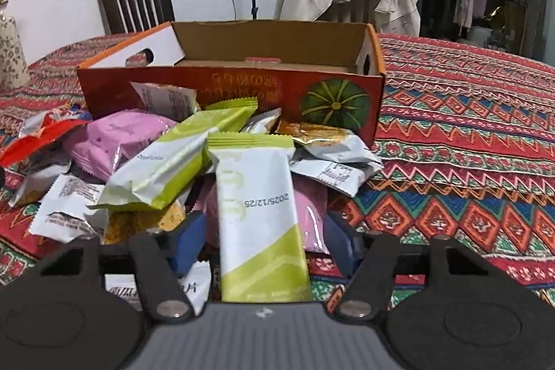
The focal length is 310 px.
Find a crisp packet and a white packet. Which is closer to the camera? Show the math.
Crisp packet: at (263, 262), depth ≈ 14.3 cm
White packet: at (63, 218), depth ≈ 16.7 cm
Depths: 14.3 < 16.7
Answer: crisp packet
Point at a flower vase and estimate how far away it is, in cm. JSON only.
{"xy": [7, 59], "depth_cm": 46.1}
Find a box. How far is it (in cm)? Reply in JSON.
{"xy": [280, 74], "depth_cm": 25.0}
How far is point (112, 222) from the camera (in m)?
0.171
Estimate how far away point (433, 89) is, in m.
0.379
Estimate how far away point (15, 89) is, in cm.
48.7
